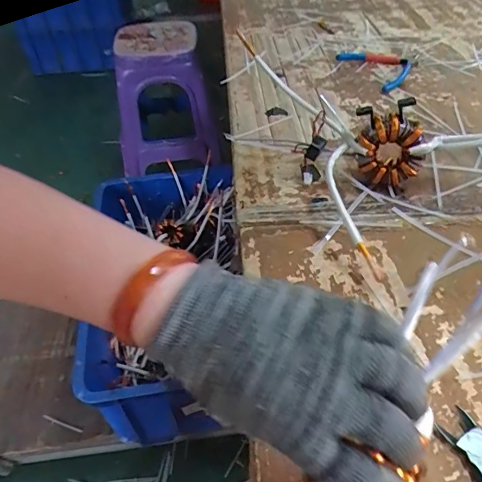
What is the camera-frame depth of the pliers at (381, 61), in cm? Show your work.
Edges: (341, 52), (394, 89)
Physical size across the line of sight ≈ 11.4 cm
Size in pixels = sqrt((394 - 341)^2 + (89 - 52)^2) = 65 px
Focal length ≈ 430 px
Distance = focal length * physical size / size in pixels = 430 * 11.4 / 65 = 75.4 cm
